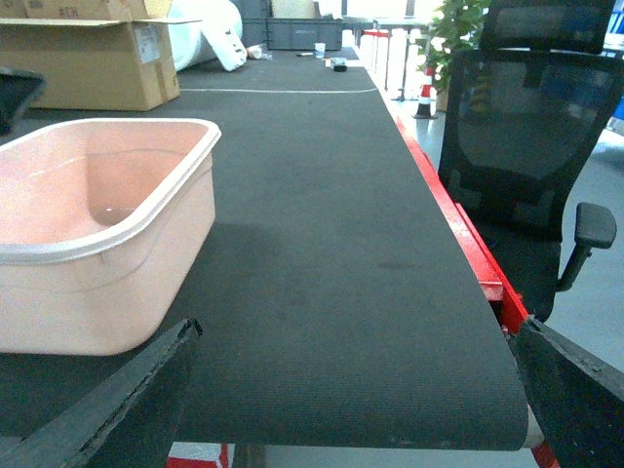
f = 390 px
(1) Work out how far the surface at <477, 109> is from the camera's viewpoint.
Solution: approx. 129.0 centimetres
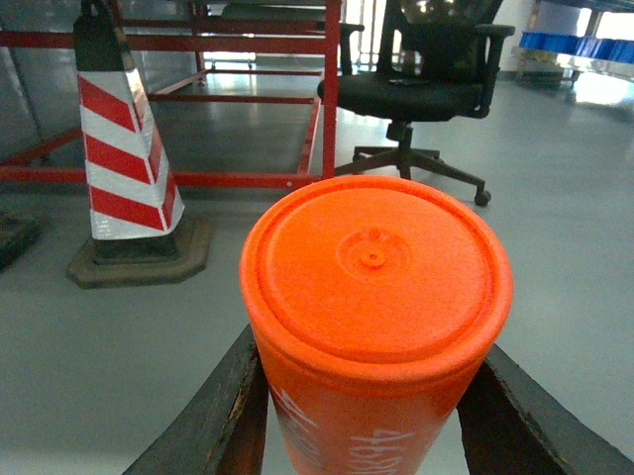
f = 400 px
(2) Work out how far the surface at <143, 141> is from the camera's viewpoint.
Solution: approx. 100.1 centimetres
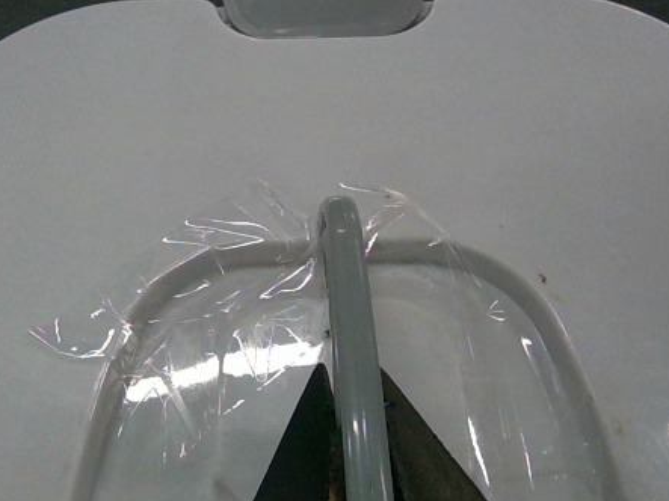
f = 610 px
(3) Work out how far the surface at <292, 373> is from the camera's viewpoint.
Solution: approx. 11.9 centimetres
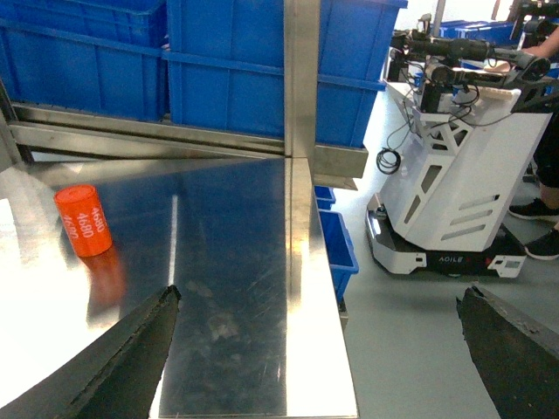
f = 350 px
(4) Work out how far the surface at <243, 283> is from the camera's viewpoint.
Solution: approx. 41.5 centimetres
